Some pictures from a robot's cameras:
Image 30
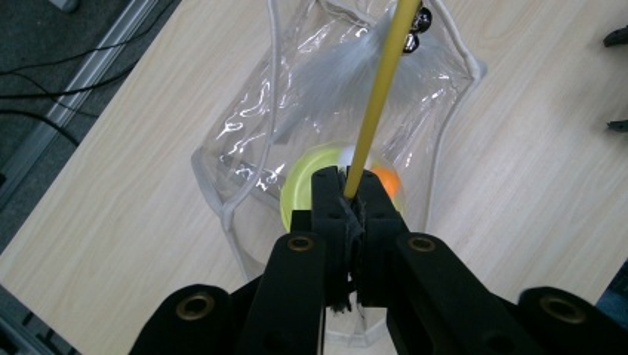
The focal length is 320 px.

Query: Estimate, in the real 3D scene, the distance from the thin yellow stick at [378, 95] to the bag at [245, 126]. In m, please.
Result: 0.318 metres
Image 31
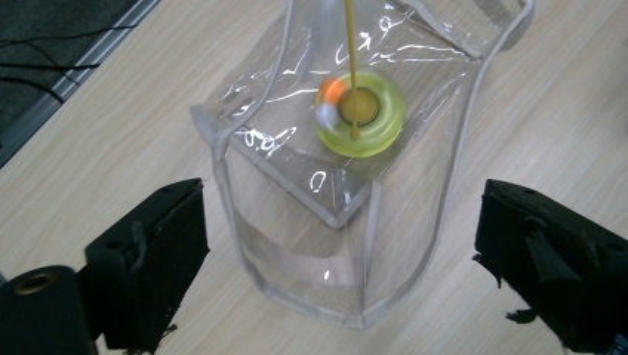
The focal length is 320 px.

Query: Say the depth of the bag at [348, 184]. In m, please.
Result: 0.340 metres
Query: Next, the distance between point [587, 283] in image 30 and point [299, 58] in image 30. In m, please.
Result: 0.409 metres
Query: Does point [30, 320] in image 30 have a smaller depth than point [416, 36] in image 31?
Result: no
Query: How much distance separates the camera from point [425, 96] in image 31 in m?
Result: 0.349 metres
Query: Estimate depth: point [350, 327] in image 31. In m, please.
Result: 0.225 metres
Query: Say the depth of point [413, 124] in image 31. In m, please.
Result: 0.345 metres
